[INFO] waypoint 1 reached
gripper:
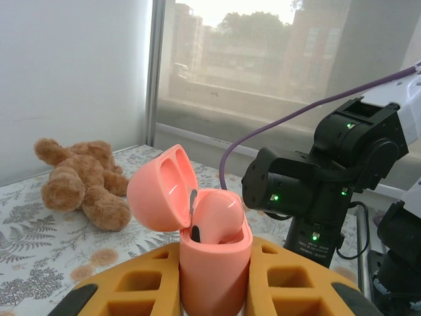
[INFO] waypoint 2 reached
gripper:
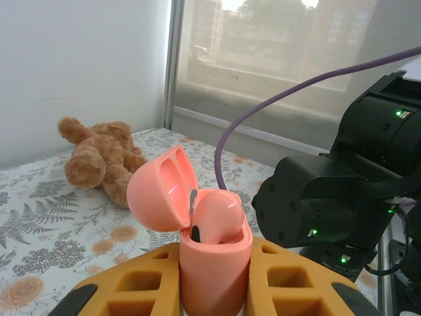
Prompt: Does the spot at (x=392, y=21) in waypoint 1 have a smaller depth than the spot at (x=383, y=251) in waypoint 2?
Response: No.

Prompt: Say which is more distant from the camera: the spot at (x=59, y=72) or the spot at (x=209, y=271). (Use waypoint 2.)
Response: The spot at (x=59, y=72).

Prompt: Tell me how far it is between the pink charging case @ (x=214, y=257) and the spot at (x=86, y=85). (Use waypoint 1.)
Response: 79.1 cm.

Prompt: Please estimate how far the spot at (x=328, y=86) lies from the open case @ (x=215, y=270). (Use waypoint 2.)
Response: 78.4 cm.

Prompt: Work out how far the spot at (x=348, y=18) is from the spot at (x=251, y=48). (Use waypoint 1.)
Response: 26.6 cm.

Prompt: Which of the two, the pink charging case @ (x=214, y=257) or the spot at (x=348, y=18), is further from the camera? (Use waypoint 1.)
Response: The spot at (x=348, y=18).

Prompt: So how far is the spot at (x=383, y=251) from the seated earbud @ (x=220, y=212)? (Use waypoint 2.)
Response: 53.5 cm.

